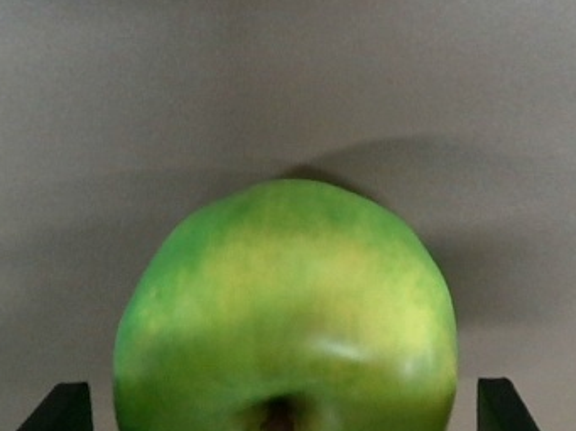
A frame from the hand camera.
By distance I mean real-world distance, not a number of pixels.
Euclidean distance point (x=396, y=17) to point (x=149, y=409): 4.1 inches
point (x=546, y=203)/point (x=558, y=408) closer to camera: Point (x=546, y=203)
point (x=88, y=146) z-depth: 7.0 inches
